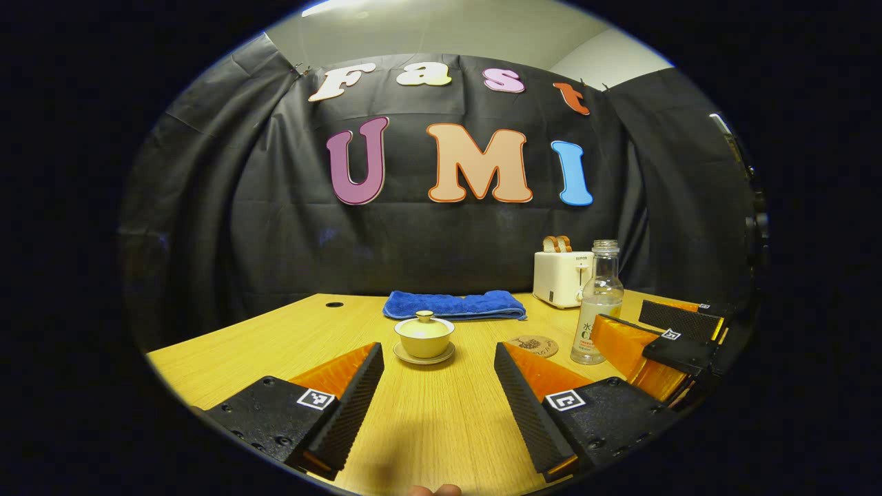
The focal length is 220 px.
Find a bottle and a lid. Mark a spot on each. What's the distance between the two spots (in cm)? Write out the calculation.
Bottle: at (601, 295), depth ~ 23.4 cm
Lid: at (424, 326), depth ~ 29.3 cm
Difference in the image plane ~ 24.5 cm
Depth difference = 29.3 - 23.4 = 5.9 cm
Distance = sqrt(difference in the image plane**2 + depth difference**2) = sqrt(24.5**2 + 5.9**2) = 25.2 cm
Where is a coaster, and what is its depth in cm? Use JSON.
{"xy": [537, 345], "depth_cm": 32.4}
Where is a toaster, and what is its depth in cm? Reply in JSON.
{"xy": [561, 269], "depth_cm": 50.2}
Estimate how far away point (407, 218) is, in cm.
68.7
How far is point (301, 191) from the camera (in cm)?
66.8
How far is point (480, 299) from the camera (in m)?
0.56
